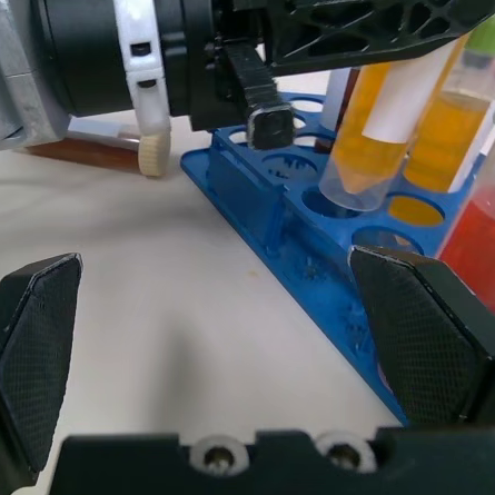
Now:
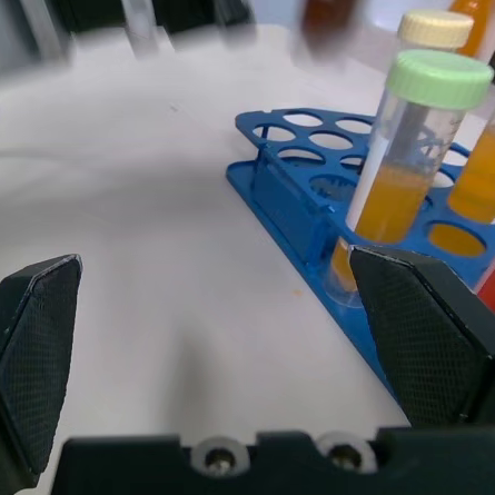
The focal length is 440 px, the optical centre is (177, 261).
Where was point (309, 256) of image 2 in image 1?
[268, 239]
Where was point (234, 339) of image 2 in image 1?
[195, 332]
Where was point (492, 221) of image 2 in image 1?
[448, 190]
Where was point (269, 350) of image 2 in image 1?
[233, 340]
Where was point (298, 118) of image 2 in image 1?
hidden
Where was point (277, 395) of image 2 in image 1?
[243, 386]
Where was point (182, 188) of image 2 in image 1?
[136, 181]
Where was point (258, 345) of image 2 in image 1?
[221, 336]
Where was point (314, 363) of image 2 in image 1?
[280, 349]
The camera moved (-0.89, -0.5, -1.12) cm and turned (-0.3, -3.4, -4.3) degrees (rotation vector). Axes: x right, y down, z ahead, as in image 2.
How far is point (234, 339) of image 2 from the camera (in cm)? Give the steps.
Match in image 1: (195, 332)
Lens distortion: small
Without the rotation = (195, 332) rotated by (0.3, 3.4, 4.3) degrees = (216, 332)
Shift in x = 216 - 234 = -18 px
Pixels from centre = 216 - 177 = 39 px
Depth = (focal length · move right - pixels from centre · move ahead) / shift = (440 · (-0.89) - 39 · (-1.12)) / (-18) = (-391.6 - (-43.68)) / (-18) = -347.92 / (-18) = 19.3 cm
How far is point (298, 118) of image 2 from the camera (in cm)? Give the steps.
Match in image 1: hidden, so can't triangulate
Depth ≈ 37.3 cm
